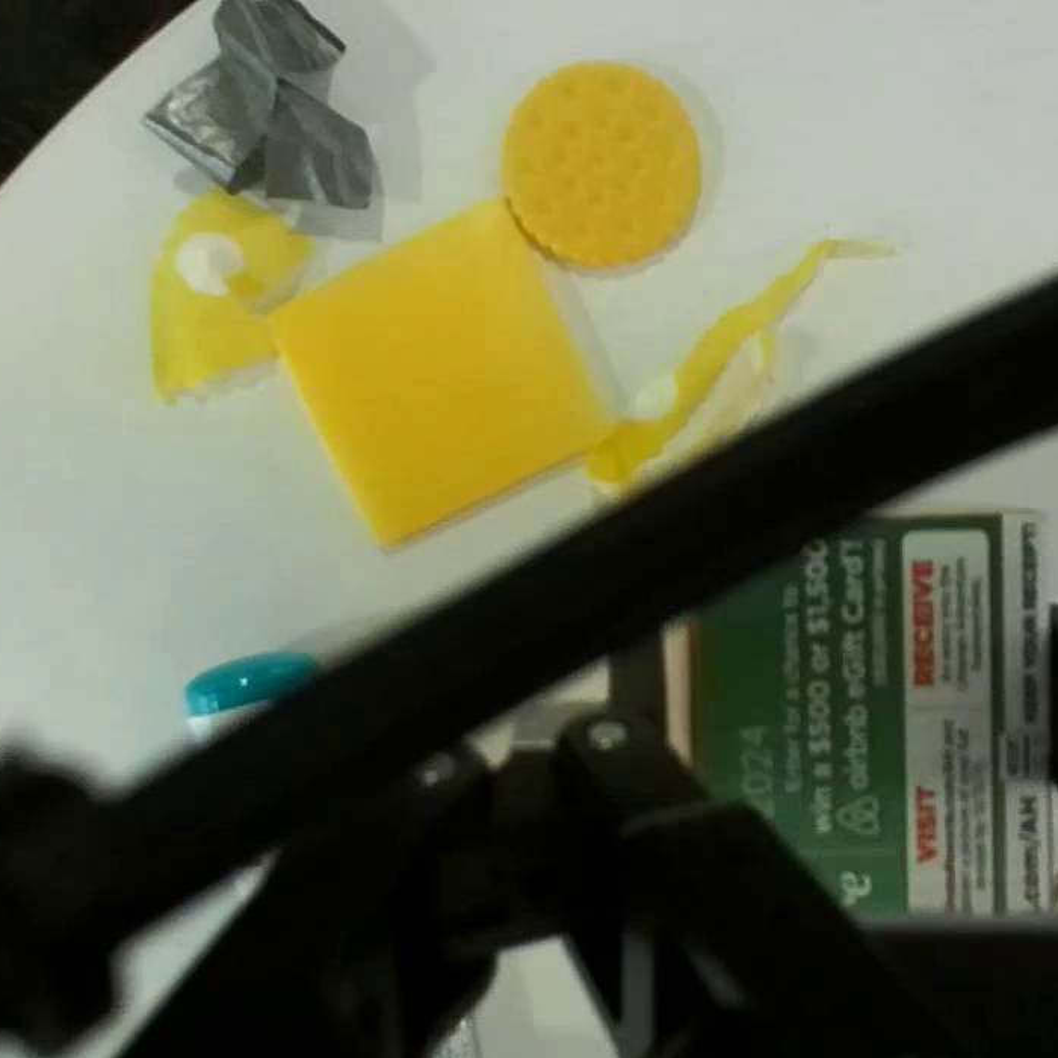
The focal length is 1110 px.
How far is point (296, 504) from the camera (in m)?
0.275
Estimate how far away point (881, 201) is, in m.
0.268
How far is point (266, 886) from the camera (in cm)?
9.8
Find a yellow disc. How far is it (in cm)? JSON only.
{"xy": [600, 145], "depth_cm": 26.4}
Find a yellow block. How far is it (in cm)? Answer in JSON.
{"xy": [431, 357], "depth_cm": 26.7}
